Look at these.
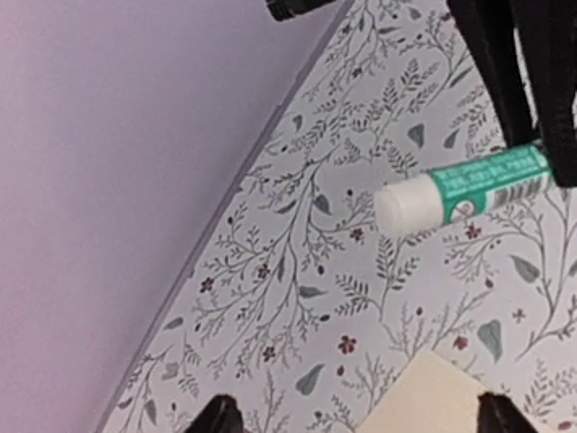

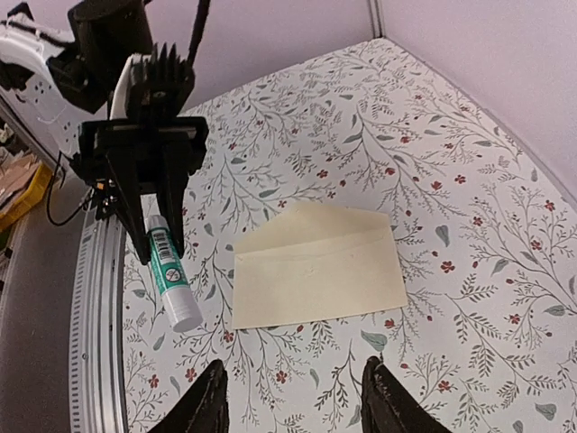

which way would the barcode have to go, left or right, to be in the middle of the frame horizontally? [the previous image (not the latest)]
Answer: Left.
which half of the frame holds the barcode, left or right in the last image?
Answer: Left.
